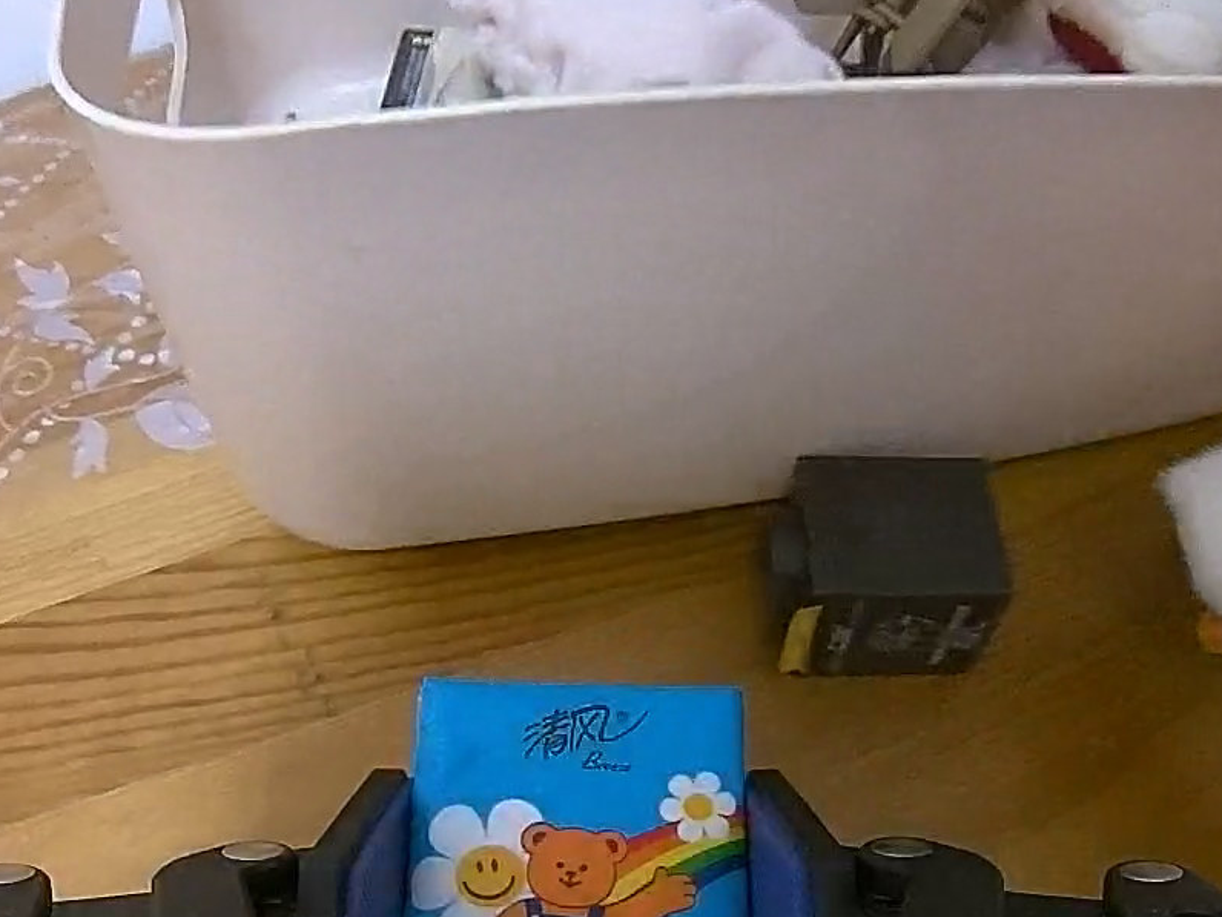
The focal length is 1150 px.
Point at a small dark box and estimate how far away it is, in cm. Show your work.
Pixel: (898, 572)
Edges: (768, 566), (1009, 566)
Span in the image = 1009 - 768 = 241 px
Actual span ≈ 4.6 cm
Depth = focal length * actual span / span in the image = 1150 * 4.6 / 241 = 22.0 cm
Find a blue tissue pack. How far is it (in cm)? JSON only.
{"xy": [576, 871], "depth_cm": 13.0}
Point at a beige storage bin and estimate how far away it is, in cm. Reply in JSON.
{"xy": [737, 288], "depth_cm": 17.4}
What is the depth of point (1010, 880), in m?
0.20
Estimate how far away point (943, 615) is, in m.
0.21
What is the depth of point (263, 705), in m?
0.22
